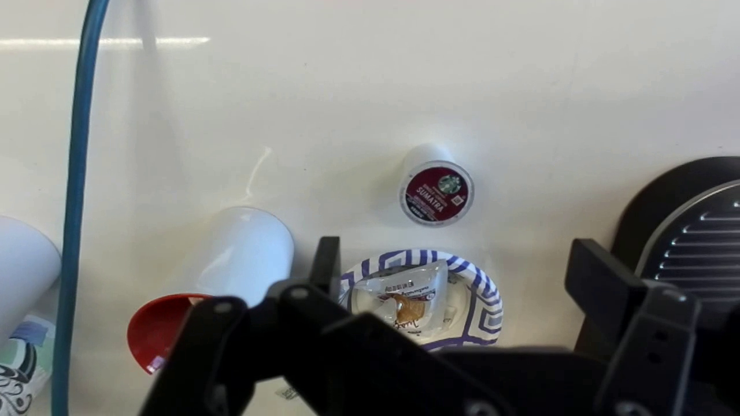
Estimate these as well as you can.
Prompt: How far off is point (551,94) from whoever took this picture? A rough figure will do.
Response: 29 centimeters.

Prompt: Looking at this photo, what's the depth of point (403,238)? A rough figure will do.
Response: 34 centimeters.

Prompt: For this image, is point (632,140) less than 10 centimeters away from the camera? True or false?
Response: False.

